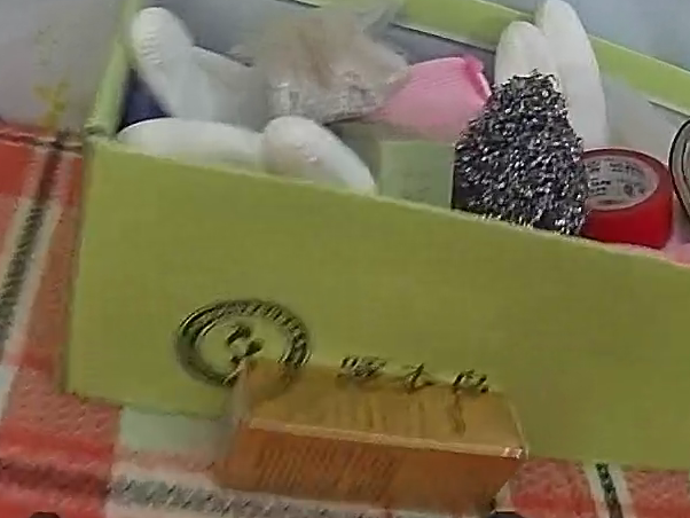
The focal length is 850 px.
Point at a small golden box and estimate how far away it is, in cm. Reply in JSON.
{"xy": [373, 449], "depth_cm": 21.9}
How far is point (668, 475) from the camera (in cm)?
28.0
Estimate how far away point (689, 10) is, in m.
0.323
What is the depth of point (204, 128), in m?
0.199
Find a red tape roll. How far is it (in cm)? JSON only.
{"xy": [625, 197], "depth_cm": 26.7}
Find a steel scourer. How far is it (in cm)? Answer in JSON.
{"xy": [522, 157], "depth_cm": 24.1}
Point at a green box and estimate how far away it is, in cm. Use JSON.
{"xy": [470, 335], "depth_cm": 22.3}
